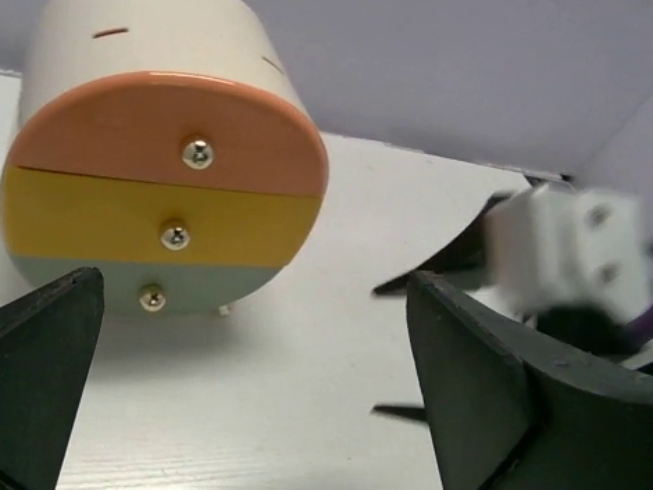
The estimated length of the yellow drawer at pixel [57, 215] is two hundred sixteen millimetres.
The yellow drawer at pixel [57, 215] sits three hundred fifty-seven millimetres from the camera.
